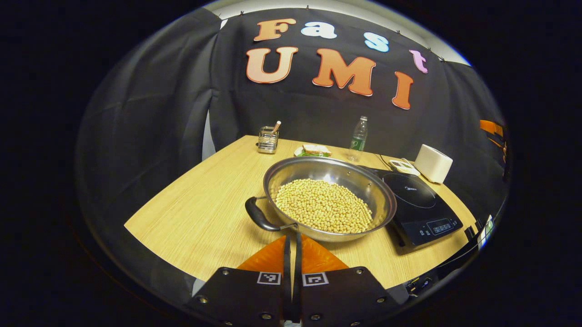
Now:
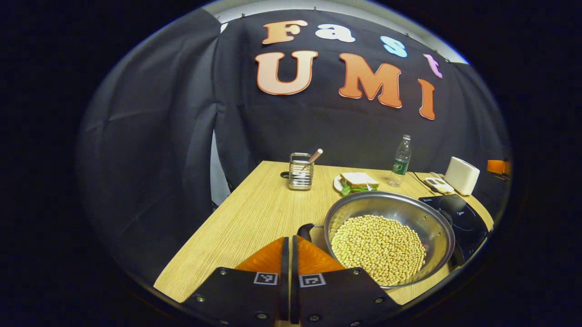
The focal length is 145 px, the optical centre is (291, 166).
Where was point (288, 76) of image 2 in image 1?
[272, 68]
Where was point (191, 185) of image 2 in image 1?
[186, 155]
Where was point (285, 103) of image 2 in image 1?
[267, 90]
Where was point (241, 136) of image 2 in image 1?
[230, 116]
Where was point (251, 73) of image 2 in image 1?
[242, 64]
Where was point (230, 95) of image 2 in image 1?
[224, 82]
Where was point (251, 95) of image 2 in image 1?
[241, 82]
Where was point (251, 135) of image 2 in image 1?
[238, 116]
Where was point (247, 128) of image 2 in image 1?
[236, 109]
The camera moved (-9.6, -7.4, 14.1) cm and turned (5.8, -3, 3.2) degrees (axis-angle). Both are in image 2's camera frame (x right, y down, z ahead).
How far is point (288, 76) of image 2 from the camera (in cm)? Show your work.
Same point in image 1: (272, 68)
Lens distortion: too large to triangulate
Estimated depth ≈ 59.2 cm
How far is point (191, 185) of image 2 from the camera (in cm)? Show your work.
Same point in image 1: (186, 155)
Lens distortion: too large to triangulate
Estimated depth ≈ 59.7 cm
